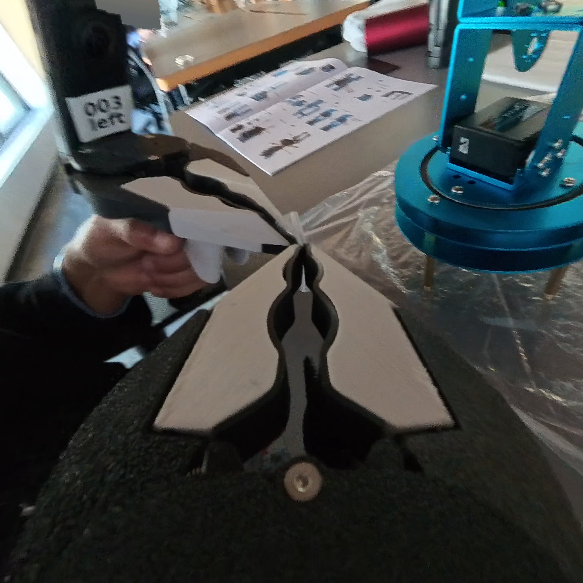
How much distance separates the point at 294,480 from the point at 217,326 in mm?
47

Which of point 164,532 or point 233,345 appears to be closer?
point 164,532

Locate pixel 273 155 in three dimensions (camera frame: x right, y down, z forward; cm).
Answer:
(-2.4, -18.7, 43.1)

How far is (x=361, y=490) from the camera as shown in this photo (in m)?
0.05

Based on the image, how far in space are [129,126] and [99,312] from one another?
0.502 feet

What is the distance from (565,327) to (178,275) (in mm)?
253

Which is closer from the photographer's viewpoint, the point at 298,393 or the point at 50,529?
the point at 50,529

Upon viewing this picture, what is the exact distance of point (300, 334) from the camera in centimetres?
23.0

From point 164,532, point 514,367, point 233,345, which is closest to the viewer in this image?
point 164,532

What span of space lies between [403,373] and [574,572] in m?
0.04

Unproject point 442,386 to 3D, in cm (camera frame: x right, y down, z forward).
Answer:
(3.4, 2.1, 7.1)

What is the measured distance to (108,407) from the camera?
0.231ft

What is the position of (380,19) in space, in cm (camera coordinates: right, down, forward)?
(16.4, -50.0, 55.6)

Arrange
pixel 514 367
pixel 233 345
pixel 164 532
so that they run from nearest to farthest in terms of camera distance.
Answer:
pixel 164 532, pixel 233 345, pixel 514 367

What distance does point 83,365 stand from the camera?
28.7 centimetres

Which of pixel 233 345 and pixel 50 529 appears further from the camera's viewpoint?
pixel 233 345

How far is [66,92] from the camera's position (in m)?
0.18

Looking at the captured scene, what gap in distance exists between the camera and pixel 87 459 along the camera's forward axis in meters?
0.06

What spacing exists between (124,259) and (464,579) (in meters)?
0.25

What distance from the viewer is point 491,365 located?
0.585ft

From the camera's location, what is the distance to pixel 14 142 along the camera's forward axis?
3017mm

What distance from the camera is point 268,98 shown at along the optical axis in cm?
56.5

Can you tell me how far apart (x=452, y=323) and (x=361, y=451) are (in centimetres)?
15.7
